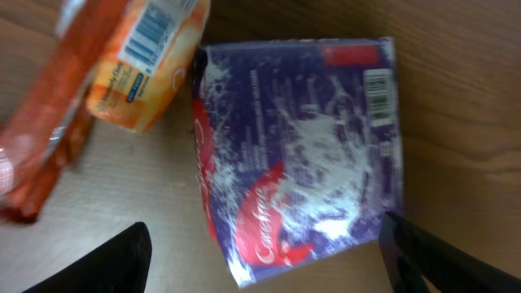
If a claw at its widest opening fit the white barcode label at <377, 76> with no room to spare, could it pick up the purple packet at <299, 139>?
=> no
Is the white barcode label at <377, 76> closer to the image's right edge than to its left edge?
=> yes
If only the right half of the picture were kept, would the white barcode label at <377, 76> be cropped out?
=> no
